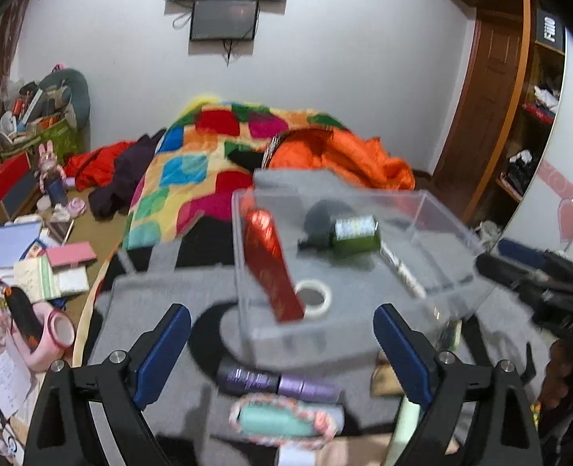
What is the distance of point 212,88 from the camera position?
136.0cm

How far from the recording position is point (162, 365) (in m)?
0.070

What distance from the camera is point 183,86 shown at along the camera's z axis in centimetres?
129.4

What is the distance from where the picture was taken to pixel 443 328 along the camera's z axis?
0.209 m

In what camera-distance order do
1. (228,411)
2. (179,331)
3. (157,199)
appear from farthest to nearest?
(157,199), (228,411), (179,331)

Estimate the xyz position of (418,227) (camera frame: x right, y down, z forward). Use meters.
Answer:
(0.190, -0.009, 0.313)

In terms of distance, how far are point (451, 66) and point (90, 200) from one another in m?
2.789

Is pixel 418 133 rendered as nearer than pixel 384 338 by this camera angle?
No

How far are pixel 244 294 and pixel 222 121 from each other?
742mm

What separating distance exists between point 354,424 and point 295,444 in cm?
5.1

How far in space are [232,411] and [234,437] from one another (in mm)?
22

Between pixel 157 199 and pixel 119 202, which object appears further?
pixel 119 202

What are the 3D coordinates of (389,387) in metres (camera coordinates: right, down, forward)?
(0.081, 0.119, 0.149)

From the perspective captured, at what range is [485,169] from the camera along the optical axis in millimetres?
1529

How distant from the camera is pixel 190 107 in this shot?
141.1 centimetres

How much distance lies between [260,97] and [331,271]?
1585 mm

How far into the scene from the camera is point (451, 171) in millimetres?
1930

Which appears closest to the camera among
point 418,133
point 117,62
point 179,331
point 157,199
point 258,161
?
point 179,331

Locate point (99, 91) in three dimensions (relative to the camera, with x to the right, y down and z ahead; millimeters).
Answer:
(-1264, -975, 1068)

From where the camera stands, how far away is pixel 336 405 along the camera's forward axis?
5.68 inches

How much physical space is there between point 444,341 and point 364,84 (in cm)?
190.7

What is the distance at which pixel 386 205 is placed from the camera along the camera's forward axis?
0.953 ft

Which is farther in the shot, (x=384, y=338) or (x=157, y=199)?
(x=157, y=199)
